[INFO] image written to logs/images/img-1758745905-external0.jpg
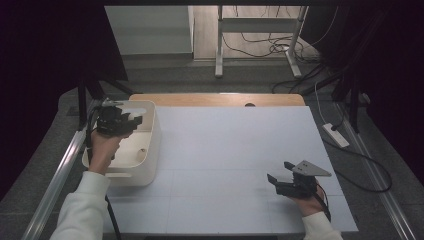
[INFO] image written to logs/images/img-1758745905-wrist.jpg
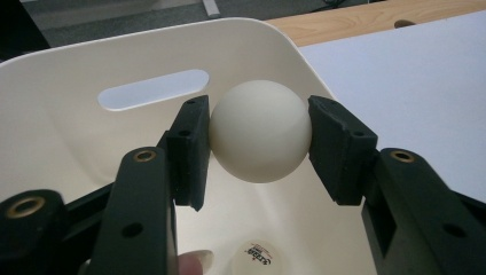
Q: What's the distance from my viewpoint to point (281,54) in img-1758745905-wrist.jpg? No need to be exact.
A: ~0.16m
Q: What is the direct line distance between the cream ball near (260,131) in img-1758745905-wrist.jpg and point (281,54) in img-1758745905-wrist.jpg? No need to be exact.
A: ~0.08m
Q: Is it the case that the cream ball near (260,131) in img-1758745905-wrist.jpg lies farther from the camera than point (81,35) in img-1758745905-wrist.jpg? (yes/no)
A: no
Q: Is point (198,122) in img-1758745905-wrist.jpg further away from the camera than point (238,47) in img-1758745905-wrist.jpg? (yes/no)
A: no
